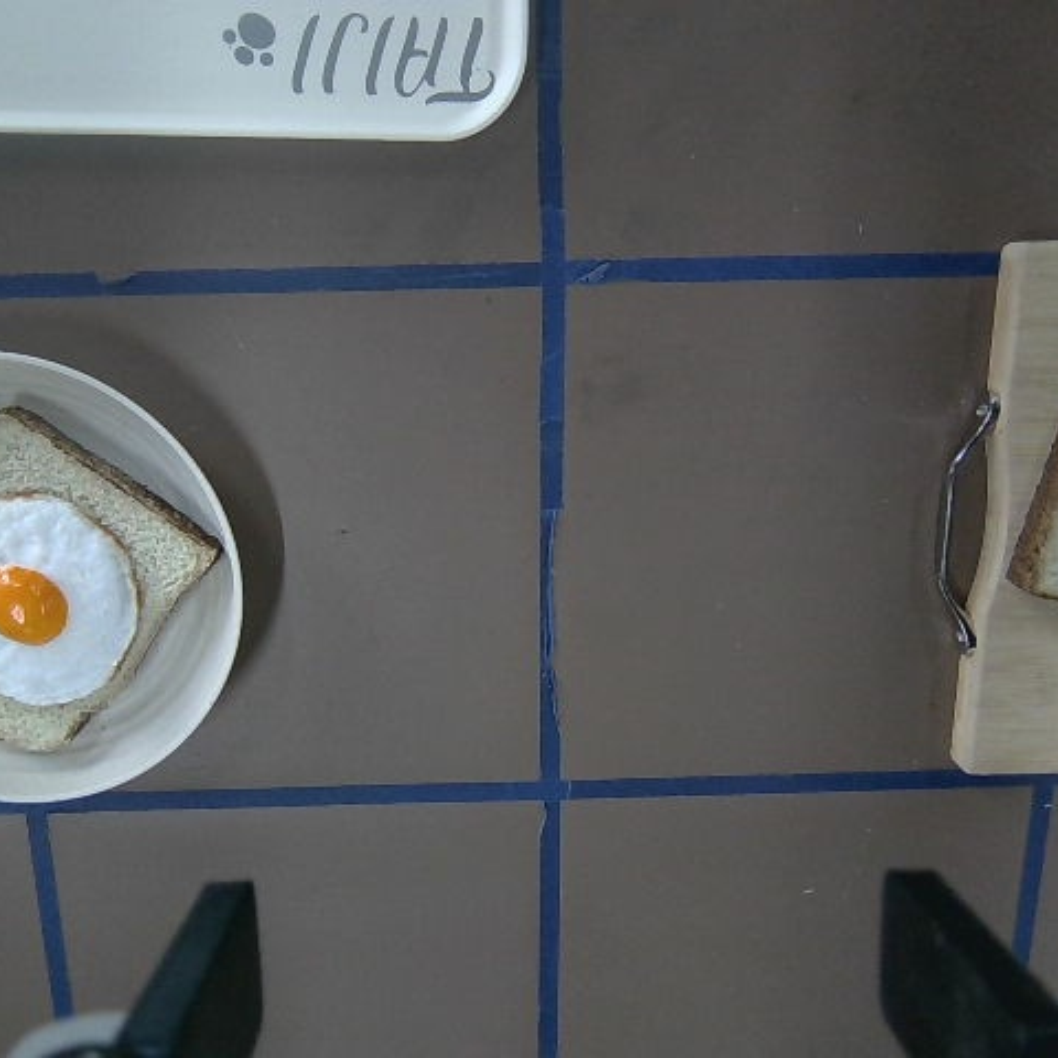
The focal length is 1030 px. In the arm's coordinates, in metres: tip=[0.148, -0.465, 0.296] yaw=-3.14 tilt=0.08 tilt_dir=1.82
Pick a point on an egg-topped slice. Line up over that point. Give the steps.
Egg-topped slice: pixel (25, 589)
Spot straight below the gripper: (502, 536)
Offset right in the picture ≈ -0.198 m
Offset up in the picture ≈ -0.011 m
Picture right, in the arm's axes = (cos(yaw), sin(yaw)) = (cos(-3.14), sin(-3.14)) = (-1.000, -0.002)
Picture up, in the arm's axes = (-sin(yaw), cos(yaw)) = (0.002, -1.000)
Move = offset right · picture right + offset up · picture up = -0.198 · (-1.000, -0.002) + (-0.011) · (0.002, -1.000) = (0.198, 0.011) m
Goal = tip + move = (0.148, -0.465) + (0.198, 0.011) = (0.346, -0.454) m
Distance to move = √(0.198² + 0.011²) = 0.198 m
Lined up to begin with (within 0.02 m)? 0.198 ≥ 0.02, so no
